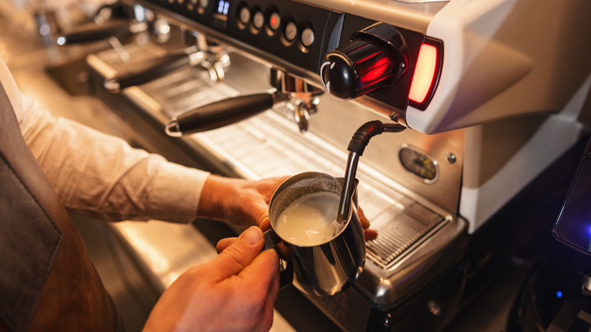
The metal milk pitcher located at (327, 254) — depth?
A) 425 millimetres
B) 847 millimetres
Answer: A
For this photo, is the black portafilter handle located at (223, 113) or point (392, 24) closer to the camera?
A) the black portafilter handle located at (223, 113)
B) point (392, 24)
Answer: B
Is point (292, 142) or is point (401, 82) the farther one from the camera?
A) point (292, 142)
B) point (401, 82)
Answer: A
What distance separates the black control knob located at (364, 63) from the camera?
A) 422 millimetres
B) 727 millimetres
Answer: A
